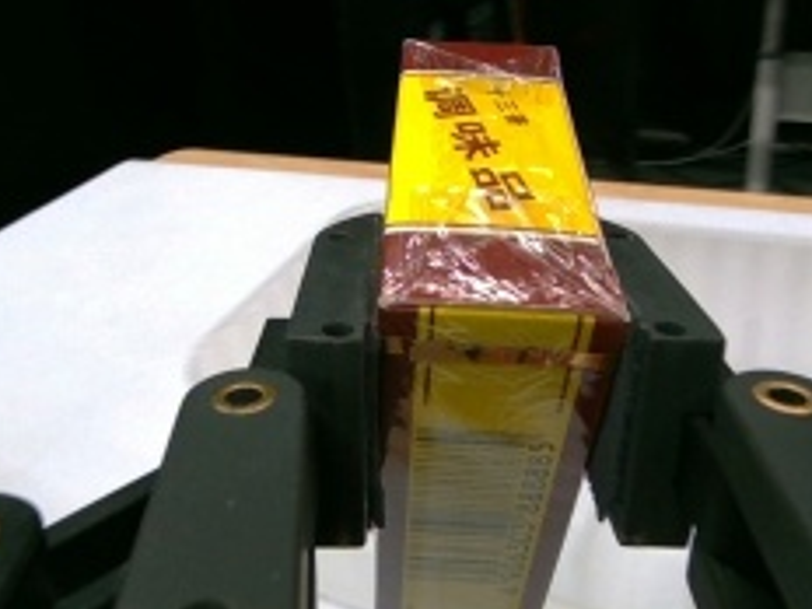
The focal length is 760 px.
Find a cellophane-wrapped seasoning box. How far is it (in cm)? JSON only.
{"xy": [502, 292], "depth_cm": 7.8}
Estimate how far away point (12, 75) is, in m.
1.167
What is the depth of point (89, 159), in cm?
131.3
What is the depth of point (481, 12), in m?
2.063
